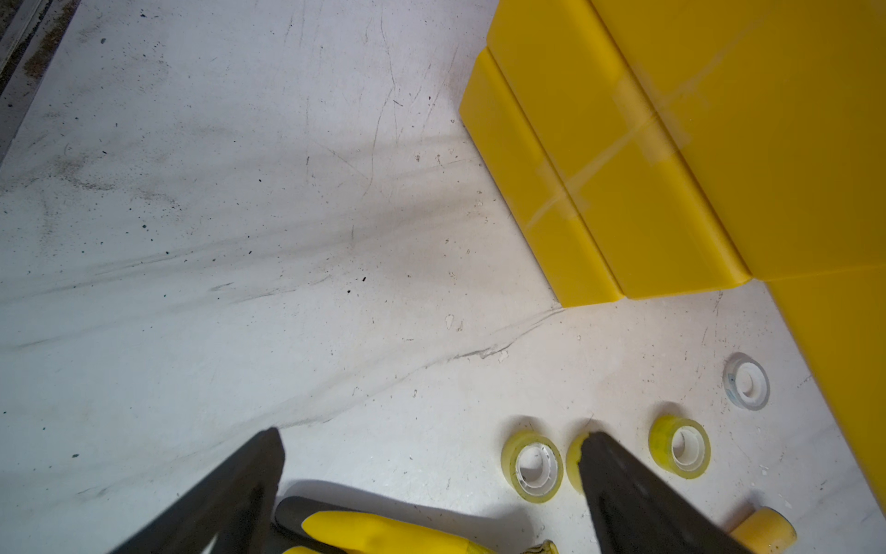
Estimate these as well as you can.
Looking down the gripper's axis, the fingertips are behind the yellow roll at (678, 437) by 13.1 centimeters.
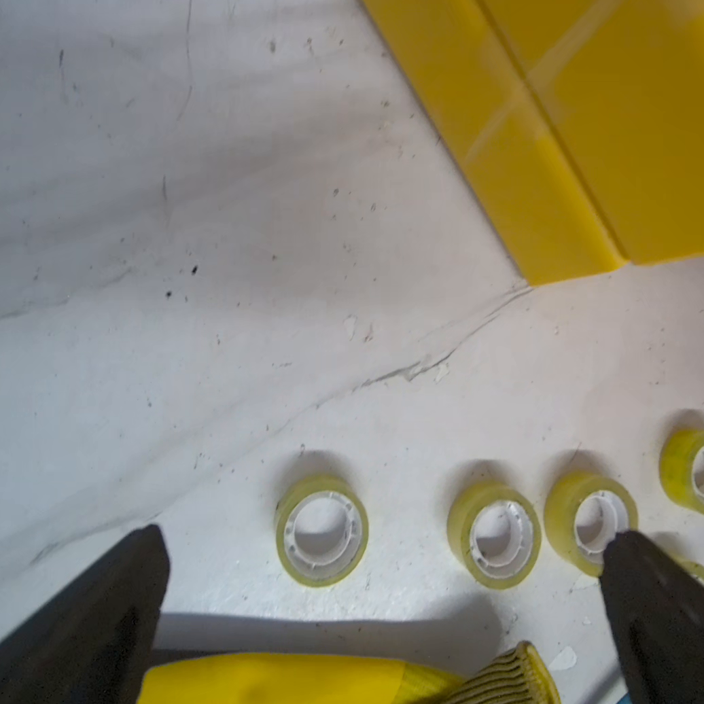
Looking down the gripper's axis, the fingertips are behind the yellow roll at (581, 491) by 11.4 centimeters.
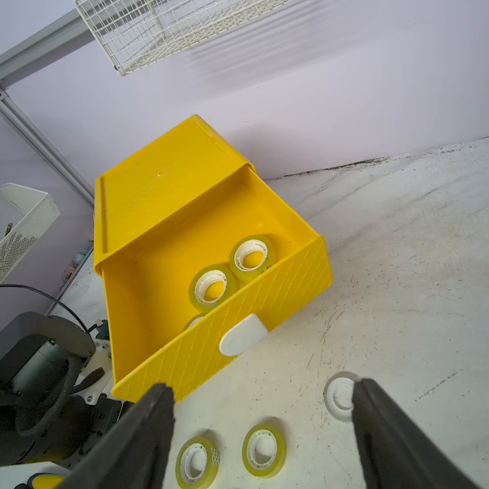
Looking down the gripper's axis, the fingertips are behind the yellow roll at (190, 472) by 11.3 centimeters.
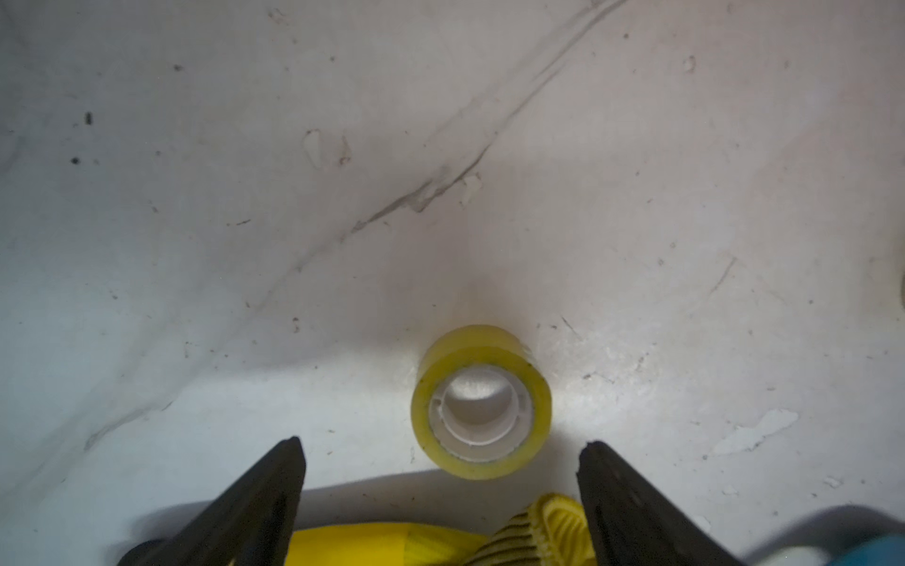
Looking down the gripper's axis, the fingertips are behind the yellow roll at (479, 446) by 1.7 centimeters.
